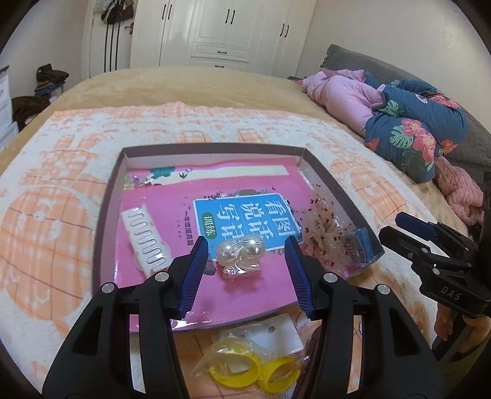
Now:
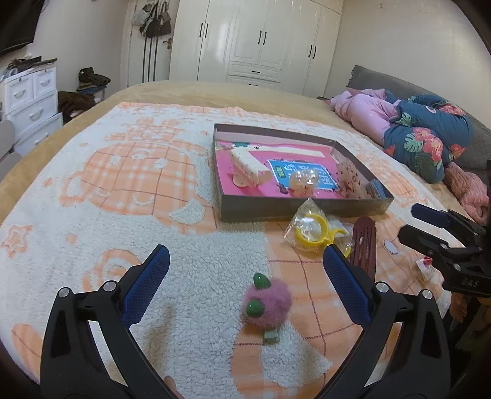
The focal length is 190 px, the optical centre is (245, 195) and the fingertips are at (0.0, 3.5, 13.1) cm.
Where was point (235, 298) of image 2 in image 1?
out of view
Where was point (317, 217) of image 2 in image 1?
[243, 355]
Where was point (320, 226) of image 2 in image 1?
[247, 367]
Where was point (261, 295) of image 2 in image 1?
out of view
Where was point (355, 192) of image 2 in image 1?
[327, 252]
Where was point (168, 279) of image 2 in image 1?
out of view
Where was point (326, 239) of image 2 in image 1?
[257, 379]
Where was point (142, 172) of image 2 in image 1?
[39, 246]
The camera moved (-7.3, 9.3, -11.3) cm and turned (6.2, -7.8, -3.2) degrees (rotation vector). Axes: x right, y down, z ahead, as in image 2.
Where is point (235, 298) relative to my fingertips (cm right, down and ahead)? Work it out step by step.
Match in image 1: out of view, so can't triangulate
Depth ≈ 13.9 cm
Right of the camera ≈ -0.8 cm
Down from the camera ≈ 8.4 cm
Offset = (right, down, depth) − fingertips = (-0.8, 8.4, 13.9) − (0.0, 3.5, 13.1) = (-0.8, 4.9, 0.8) cm
Between the fingers? no
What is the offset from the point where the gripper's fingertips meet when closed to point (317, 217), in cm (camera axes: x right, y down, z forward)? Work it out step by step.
Match in image 1: (243, 355)
Lens distortion: too large to triangulate
Depth ≈ 19.2 cm
Right of the camera ≈ 7.7 cm
Down from the camera ≈ 2.4 cm
Offset = (right, down, depth) − fingertips = (7.7, 2.4, 19.2) − (0.0, 3.5, 13.1) = (7.7, -1.1, 6.1) cm
Between the fingers? no
